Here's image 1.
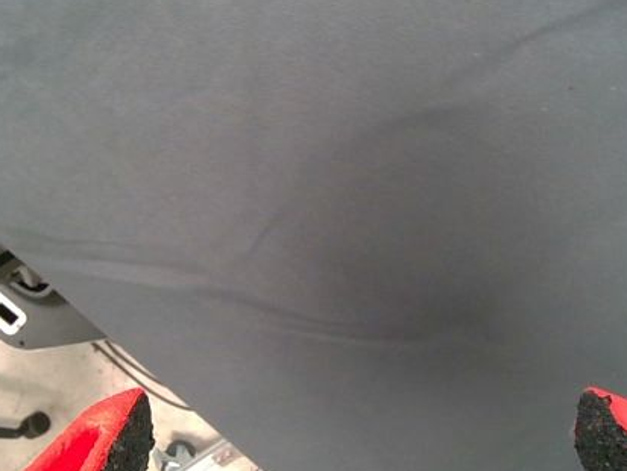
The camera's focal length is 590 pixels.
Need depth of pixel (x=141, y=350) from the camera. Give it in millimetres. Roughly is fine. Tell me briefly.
Close to 265mm.
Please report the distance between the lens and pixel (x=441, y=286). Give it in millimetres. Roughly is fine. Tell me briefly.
Roughly 234mm from the viewpoint.
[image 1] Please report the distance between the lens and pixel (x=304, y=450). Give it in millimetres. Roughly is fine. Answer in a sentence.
It's about 277mm away.
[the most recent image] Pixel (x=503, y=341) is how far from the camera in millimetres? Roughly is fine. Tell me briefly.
Around 241mm.
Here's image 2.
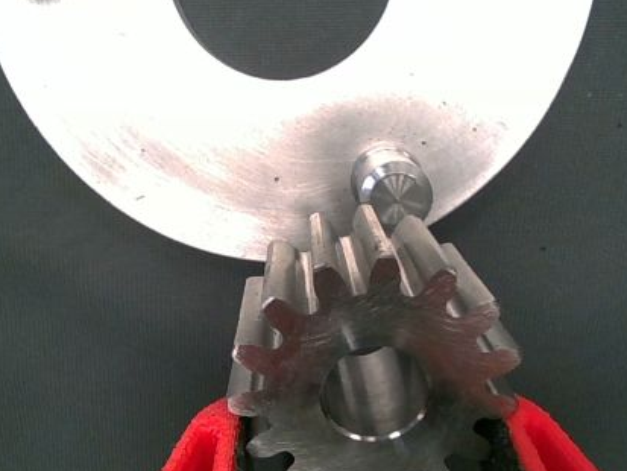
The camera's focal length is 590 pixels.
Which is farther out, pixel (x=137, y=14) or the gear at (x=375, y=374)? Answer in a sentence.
It would be pixel (x=137, y=14).
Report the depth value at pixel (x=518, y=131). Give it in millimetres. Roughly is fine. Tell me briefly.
Around 139mm.
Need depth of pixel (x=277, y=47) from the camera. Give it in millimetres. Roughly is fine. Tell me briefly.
Somewhere near 141mm.
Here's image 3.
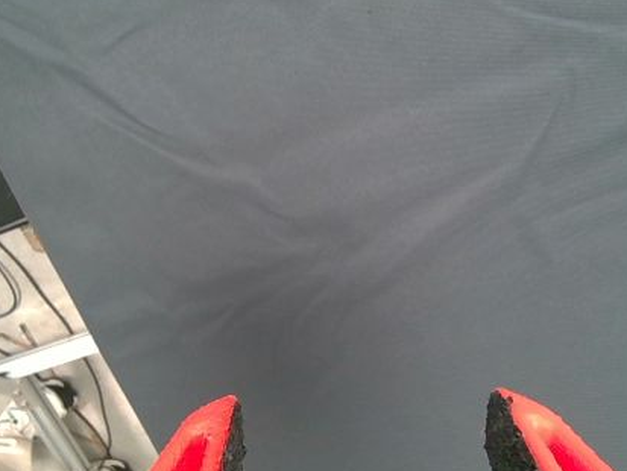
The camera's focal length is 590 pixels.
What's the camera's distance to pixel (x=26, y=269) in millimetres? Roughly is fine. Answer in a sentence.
The camera is 1266mm from pixel (x=26, y=269).
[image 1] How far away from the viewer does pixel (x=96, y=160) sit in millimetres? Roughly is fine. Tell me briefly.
Approximately 231mm.
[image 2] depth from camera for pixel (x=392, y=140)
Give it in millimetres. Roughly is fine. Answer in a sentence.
The camera is 140mm from pixel (x=392, y=140).
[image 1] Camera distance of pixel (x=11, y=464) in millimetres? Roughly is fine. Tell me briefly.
1581mm from the camera.
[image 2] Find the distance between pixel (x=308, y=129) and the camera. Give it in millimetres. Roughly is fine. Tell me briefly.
141mm, roughly.
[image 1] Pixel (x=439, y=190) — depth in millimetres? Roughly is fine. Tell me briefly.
219mm.
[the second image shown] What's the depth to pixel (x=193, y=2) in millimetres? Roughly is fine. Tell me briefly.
Somewhere near 140mm.
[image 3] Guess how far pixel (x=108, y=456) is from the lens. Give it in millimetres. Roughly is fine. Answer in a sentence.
It's roughly 1420mm from the lens.
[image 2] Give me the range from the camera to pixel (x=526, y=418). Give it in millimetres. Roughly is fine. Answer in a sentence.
I'd estimate 80mm.
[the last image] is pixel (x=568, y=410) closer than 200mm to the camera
no
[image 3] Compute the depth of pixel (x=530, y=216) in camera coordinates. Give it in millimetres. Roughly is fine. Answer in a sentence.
Pixel (x=530, y=216) sits about 332mm away.
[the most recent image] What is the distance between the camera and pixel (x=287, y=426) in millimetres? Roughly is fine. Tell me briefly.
373mm, roughly.
